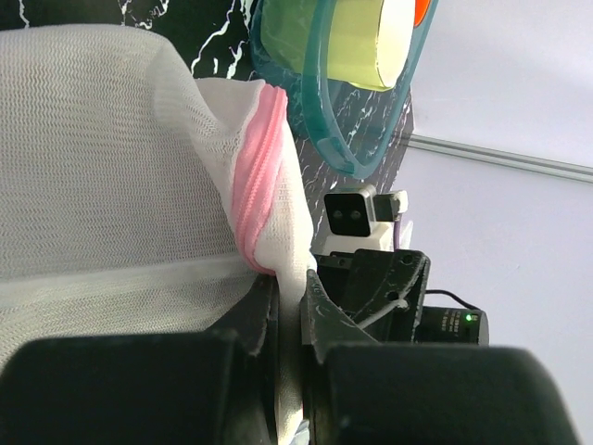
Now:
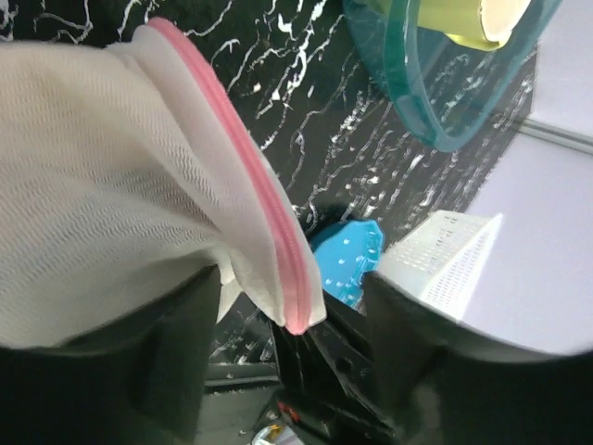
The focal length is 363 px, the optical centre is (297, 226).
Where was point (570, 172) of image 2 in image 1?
[454, 175]
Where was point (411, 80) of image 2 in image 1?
[329, 125]
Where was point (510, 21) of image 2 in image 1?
[396, 71]
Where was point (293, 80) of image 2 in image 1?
hidden
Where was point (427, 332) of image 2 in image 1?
on the gripper
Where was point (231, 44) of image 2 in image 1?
hidden
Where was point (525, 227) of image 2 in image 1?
[430, 227]
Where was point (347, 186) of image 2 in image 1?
hidden
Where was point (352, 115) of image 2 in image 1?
hidden
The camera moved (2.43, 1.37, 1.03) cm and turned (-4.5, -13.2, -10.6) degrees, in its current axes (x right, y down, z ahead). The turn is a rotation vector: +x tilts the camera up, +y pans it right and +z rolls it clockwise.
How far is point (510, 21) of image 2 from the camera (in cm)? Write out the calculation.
Same point in image 1: (396, 71)
Lens distortion: small
Without the rotation = (396, 71) rotated by (4.5, 13.2, 10.6) degrees = (535, 49)
Disparity in y = 49 - 21 = 28 px
Pixels from centre = 49 - 226 = -177 px
Depth = (focal length · move down - pixels from centre · move ahead) / disparity = (363 · 1.37 - (-177) · 1.03) / 28 = (497.31 - (-182.31)) / 28 = 679.62 / 28 = 24.3 cm
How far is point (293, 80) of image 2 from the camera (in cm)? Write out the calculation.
Same point in image 1: hidden, so can't triangulate
Depth ≈ 29.3 cm
